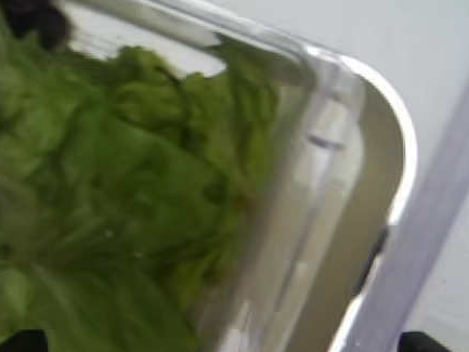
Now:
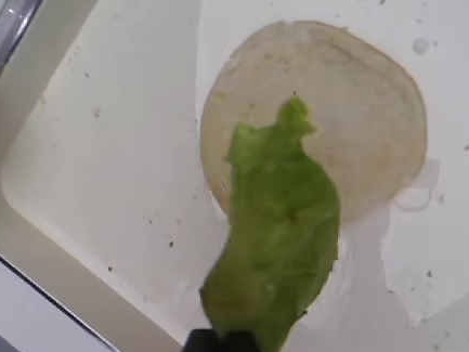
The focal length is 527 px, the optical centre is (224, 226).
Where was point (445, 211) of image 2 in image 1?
out of view
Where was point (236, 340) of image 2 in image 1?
on the gripper
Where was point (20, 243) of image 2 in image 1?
out of view
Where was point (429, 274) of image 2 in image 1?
out of view
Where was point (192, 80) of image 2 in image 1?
out of view
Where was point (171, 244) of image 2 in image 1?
out of view
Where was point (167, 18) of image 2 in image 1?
out of view
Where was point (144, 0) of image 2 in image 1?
out of view
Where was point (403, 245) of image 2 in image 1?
out of view
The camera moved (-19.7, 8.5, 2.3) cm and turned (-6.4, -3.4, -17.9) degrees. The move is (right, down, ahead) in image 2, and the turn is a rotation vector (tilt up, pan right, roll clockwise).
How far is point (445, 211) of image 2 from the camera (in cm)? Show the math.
In image 1: out of view, so can't triangulate
Depth ≈ 22.0 cm
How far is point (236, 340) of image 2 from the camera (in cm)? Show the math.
In image 1: it moves with the camera, so can't triangulate
Depth ≈ 11.0 cm
